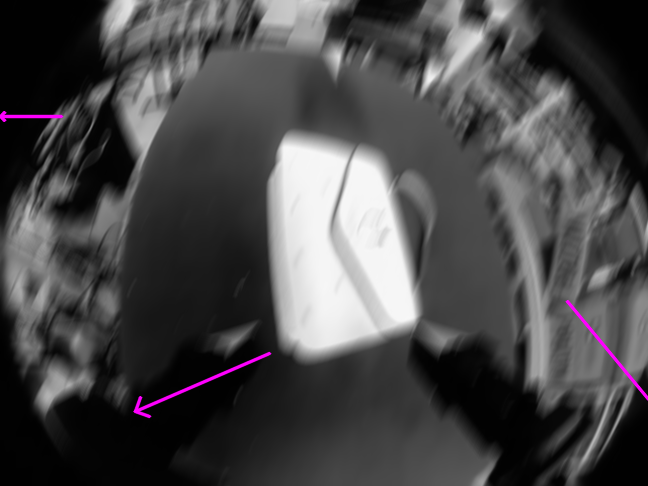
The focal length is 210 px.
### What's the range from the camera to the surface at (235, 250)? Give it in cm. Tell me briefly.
Depth: 19.8 cm.

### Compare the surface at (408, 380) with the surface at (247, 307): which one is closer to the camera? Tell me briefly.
The surface at (247, 307) is closer.

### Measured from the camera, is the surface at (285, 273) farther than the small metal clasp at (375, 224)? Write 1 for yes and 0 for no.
0

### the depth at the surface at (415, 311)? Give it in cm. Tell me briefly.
Around 19.0 cm.

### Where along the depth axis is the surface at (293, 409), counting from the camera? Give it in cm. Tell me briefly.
Roughly 16.8 cm from the viewpoint.

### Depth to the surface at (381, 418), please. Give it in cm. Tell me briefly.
19.4 cm.

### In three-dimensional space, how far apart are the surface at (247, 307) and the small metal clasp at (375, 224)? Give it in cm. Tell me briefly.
About 14.5 cm apart.

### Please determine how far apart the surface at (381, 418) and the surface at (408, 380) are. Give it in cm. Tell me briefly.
Close to 5.9 cm.

